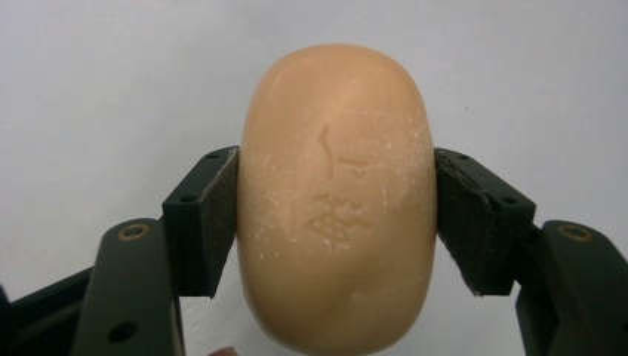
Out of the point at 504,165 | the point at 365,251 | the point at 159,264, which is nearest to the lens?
the point at 159,264

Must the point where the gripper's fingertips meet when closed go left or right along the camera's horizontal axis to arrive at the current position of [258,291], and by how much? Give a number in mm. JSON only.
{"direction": "left", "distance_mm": 20}

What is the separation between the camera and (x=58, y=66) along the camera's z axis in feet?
0.630

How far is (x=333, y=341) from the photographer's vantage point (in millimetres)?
85

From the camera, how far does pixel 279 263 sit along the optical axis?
0.085 meters

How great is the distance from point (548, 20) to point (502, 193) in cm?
19.8

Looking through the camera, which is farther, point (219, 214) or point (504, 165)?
point (504, 165)

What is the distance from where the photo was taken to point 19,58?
0.192 meters

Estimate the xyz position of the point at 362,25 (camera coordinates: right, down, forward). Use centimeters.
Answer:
(3.0, -9.6, 20.3)

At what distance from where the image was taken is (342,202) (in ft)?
0.275

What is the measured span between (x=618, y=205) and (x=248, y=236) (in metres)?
0.209

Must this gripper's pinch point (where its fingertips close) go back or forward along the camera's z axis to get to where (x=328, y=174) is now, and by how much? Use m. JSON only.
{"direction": "back", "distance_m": 0.023}

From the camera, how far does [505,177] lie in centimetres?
18.2

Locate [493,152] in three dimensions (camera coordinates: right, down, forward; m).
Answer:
(0.104, -0.015, 0.185)

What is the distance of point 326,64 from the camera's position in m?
0.096

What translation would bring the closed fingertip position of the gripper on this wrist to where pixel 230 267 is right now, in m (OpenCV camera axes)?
(-0.049, 0.051, 0.061)

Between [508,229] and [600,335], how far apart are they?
0.094 feet

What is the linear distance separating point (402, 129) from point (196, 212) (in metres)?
0.059

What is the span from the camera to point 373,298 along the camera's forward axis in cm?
8.5

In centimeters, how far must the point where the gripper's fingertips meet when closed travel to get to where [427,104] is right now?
11.2

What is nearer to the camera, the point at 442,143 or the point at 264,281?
the point at 264,281

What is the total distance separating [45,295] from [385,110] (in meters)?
0.091

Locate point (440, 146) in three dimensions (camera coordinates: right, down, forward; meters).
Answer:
(0.073, -0.019, 0.186)

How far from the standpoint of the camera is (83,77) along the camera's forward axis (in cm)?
19.1

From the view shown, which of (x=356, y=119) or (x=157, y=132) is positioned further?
(x=157, y=132)

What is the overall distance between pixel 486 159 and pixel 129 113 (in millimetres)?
209

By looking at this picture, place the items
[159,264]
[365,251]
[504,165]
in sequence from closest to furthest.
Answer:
[159,264], [365,251], [504,165]
